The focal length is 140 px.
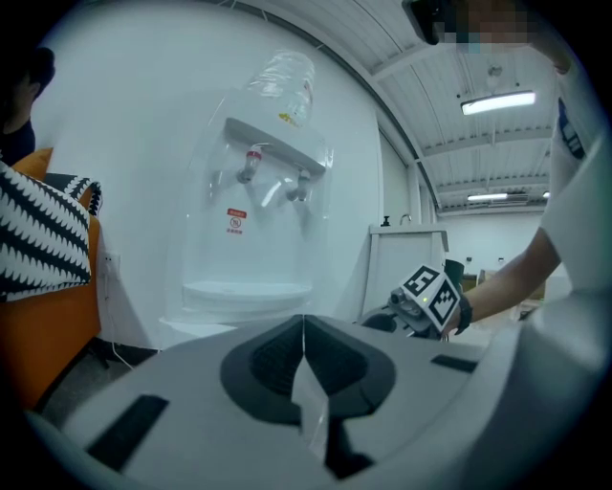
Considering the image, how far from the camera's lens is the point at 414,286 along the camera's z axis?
0.633 feet

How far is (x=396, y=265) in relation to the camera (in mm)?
864

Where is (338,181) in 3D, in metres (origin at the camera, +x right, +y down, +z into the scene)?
(0.202, -0.384, 0.817)

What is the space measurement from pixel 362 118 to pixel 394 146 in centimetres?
143.6

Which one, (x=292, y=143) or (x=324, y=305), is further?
(x=324, y=305)

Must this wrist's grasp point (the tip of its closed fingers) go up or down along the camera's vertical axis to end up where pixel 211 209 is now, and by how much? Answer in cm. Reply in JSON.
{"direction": "up", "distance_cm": 11.4}

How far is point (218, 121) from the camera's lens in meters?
0.182

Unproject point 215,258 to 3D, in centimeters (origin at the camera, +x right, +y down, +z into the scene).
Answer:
(-15.1, 2.3, 21.9)

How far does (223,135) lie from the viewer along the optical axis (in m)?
0.200

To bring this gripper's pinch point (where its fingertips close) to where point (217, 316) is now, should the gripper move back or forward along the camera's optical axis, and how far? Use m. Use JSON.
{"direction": "forward", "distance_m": 0.079}

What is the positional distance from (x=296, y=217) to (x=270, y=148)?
161 millimetres

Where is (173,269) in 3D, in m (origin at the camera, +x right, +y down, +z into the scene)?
(-0.184, 0.034, 0.159)

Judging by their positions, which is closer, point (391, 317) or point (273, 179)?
point (391, 317)

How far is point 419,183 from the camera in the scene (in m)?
2.822

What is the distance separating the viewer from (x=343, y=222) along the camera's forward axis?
2.725 feet

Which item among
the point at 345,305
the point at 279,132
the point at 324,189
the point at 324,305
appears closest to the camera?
the point at 279,132

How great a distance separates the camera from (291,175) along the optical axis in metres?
0.311

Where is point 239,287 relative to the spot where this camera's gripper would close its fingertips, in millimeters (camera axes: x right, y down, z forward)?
(-118, 18, 114)

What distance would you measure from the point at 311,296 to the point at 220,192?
0.272m

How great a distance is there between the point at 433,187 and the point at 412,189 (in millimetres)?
1544

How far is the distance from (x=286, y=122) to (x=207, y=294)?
1.174 ft

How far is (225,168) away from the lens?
0.733 feet

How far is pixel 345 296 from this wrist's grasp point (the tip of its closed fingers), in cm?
82.2

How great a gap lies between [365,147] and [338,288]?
116.4 centimetres

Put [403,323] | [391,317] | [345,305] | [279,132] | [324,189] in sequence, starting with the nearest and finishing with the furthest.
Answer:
[403,323], [391,317], [279,132], [324,189], [345,305]

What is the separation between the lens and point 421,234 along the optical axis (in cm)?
75.2
